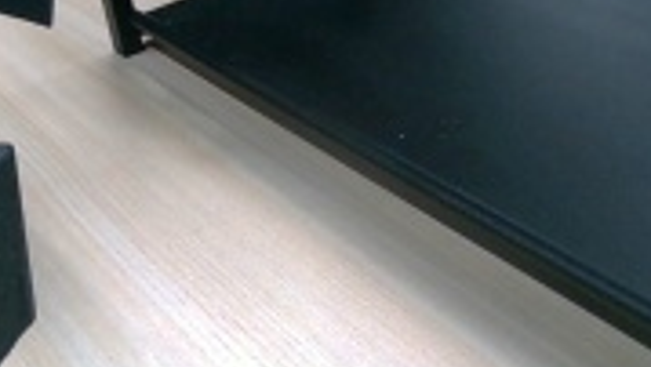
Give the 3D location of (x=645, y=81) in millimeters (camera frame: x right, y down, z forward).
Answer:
(141, -45, 343)

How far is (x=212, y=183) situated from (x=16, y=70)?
5.94 inches

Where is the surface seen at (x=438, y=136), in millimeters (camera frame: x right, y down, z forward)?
(46, -20, 321)

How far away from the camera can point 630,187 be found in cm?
29.1

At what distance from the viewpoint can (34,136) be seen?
0.358 meters

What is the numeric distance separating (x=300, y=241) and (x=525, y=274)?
81mm

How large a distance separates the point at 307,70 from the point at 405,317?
5.75 inches

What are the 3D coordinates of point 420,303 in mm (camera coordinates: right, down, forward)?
(32, 39, 267)

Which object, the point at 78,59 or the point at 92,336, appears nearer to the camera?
the point at 92,336

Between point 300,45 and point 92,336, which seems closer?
point 92,336

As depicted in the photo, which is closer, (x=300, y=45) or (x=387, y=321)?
(x=387, y=321)

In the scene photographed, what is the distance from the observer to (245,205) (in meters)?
0.312

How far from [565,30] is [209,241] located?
0.675 feet

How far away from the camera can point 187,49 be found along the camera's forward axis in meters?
0.382

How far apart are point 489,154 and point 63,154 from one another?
182 mm

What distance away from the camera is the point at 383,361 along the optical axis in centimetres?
25.0

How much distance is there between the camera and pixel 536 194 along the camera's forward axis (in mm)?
291

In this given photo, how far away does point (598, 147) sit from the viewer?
31.0cm

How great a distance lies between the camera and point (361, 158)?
1.035 feet

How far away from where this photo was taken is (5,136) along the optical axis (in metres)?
0.358

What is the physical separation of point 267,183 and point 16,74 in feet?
0.540
